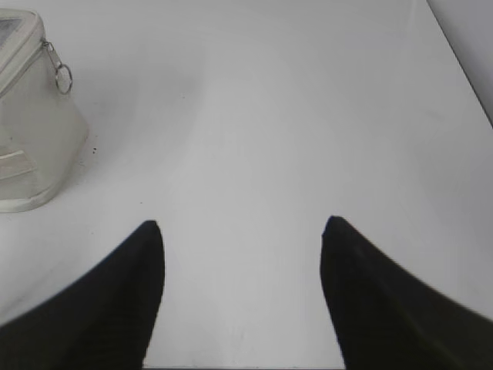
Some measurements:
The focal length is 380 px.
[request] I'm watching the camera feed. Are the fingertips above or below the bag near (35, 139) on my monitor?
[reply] below
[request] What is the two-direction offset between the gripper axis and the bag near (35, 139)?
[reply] left by 0.173 m, then down by 0.035 m
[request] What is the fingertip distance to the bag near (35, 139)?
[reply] about 0.274 m
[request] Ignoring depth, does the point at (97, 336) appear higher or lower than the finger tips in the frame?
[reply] lower
